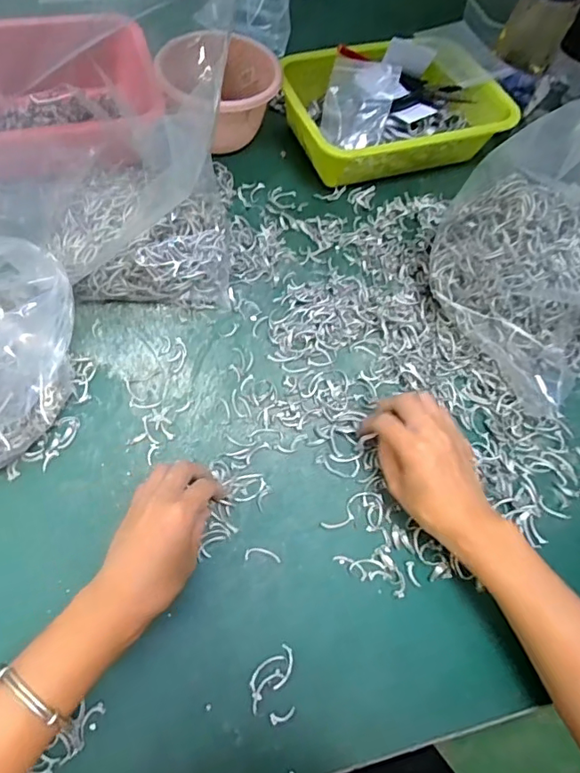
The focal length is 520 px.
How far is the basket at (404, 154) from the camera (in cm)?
66.1
